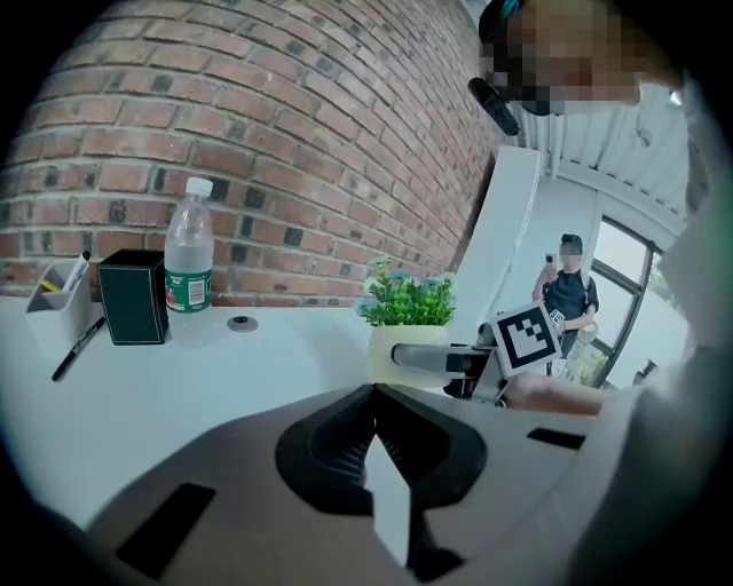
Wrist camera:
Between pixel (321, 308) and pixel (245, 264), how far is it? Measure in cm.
23.1 centimeters
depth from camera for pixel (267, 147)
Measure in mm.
241 millimeters
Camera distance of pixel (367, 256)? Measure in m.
0.539 meters
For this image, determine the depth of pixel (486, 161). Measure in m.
0.795 meters
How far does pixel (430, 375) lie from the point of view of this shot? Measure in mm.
180 millimeters
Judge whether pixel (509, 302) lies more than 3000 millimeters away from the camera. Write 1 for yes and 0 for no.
0
